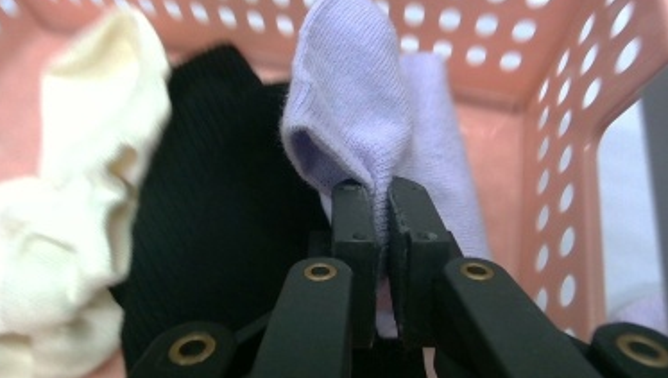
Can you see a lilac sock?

yes

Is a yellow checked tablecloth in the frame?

no

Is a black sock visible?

yes

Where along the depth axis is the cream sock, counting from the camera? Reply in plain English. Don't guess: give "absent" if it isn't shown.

Around 4.8 inches.

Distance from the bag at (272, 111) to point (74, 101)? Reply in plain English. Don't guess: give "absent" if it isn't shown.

absent

